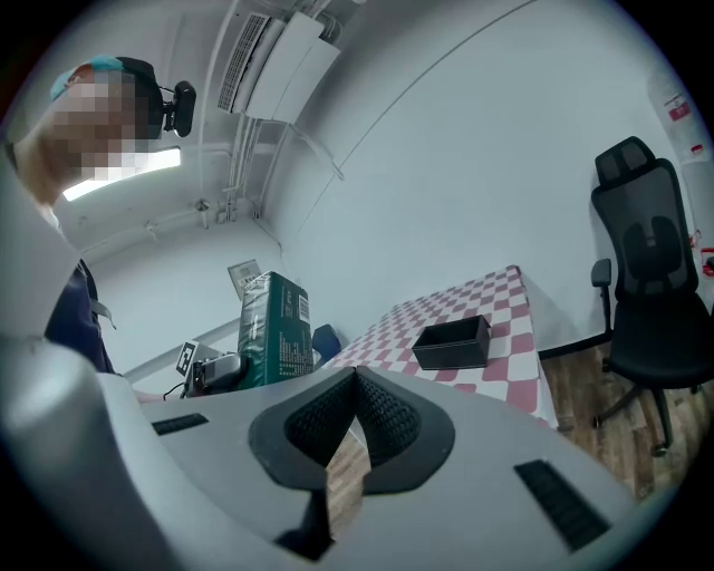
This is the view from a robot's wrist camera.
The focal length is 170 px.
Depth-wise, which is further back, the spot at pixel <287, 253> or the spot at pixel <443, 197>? spot at pixel <287, 253>
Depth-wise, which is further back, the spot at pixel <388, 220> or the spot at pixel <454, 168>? spot at pixel <388, 220>
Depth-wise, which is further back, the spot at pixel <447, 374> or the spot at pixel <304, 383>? spot at pixel <447, 374>
